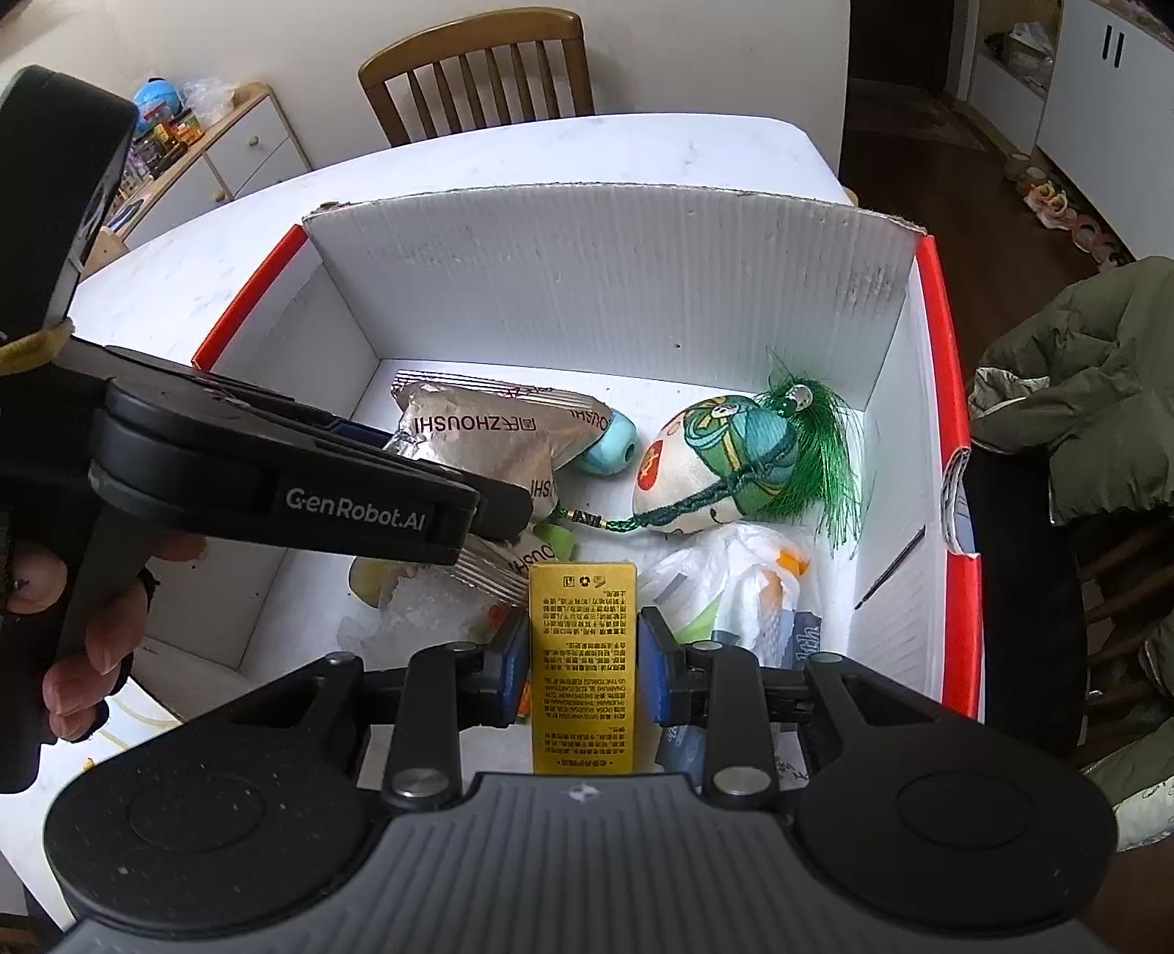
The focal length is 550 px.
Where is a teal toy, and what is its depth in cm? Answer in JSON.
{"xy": [606, 444], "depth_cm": 23.1}
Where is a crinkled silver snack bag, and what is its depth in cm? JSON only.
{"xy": [478, 441], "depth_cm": 19.5}
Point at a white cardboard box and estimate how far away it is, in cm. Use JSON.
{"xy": [609, 285], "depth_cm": 22.2}
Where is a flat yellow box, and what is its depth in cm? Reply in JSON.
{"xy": [582, 660], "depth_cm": 13.3}
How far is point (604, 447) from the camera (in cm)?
23.1
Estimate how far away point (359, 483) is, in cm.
10.0
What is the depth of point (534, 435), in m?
0.206
